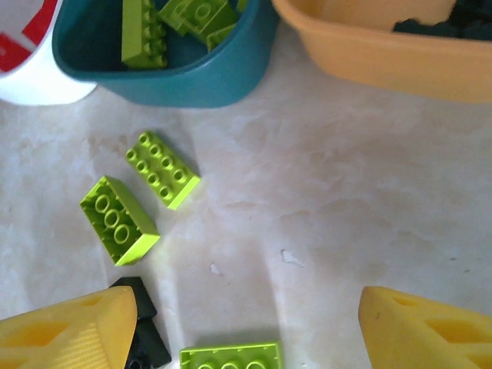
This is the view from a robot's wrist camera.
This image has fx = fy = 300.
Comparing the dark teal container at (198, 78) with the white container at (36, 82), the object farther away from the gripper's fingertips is the white container.
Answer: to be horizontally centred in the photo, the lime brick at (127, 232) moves right.
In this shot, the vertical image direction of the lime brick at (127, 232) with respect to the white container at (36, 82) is down.
